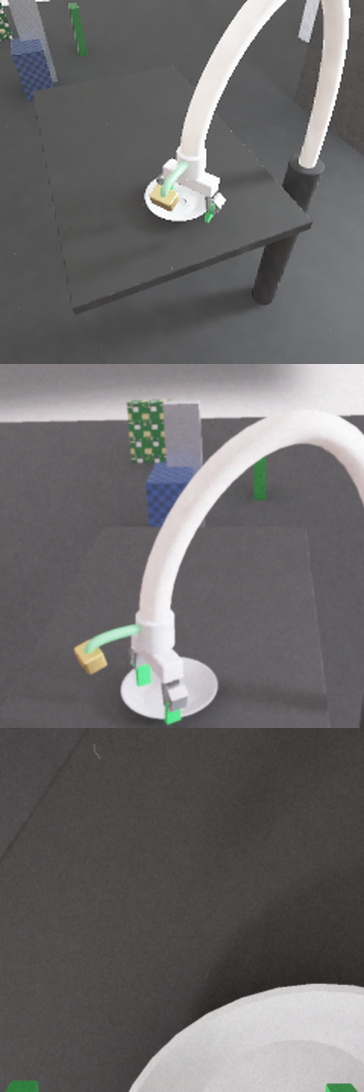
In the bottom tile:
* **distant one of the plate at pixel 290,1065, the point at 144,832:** The plate at pixel 290,1065
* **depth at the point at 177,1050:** 164 millimetres
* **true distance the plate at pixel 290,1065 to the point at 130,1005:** 77 millimetres
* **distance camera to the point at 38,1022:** 180 millimetres
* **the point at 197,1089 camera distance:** 187 millimetres
